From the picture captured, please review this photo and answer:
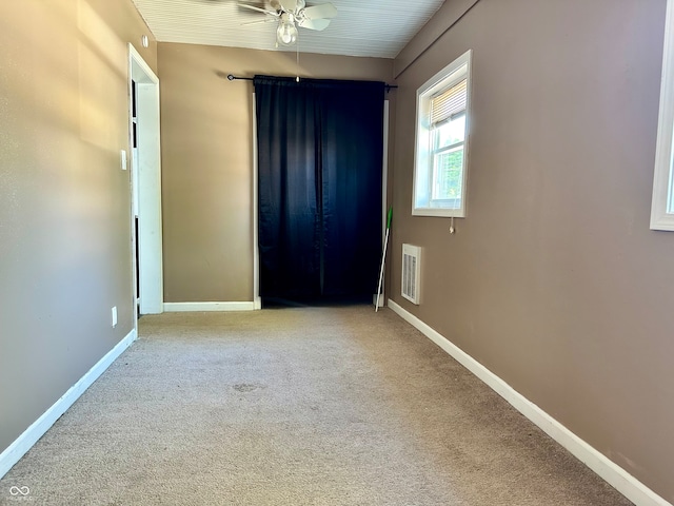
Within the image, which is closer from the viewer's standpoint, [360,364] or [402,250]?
[360,364]

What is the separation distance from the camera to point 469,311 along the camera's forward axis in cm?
275

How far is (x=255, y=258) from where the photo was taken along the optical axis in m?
4.30

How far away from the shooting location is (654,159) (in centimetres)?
142

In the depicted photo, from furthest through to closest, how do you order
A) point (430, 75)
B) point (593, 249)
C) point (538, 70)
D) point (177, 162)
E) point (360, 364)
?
point (177, 162)
point (430, 75)
point (360, 364)
point (538, 70)
point (593, 249)

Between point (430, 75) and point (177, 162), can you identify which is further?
point (177, 162)

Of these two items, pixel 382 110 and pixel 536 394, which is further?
pixel 382 110

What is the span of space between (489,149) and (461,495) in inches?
73.5

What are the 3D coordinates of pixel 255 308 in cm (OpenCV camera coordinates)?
(-85, 58, 432)

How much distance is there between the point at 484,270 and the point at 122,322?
2.52 metres

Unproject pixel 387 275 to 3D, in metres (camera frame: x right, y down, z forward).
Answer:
(0.54, 0.25, 4.50)

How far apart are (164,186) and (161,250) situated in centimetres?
64

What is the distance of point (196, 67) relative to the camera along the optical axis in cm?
407

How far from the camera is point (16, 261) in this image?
5.50 ft

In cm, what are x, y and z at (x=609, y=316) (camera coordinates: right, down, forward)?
(106, 25, 161)

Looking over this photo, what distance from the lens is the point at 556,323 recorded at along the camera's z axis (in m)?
1.91

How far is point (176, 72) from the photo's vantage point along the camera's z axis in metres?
4.04

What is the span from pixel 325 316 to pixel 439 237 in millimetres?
1446

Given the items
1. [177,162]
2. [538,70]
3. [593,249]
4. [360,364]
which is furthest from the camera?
[177,162]

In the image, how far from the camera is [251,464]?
5.49 ft

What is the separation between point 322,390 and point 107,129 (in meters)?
2.16

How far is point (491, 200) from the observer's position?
8.12 ft

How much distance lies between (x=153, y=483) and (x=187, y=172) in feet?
10.4
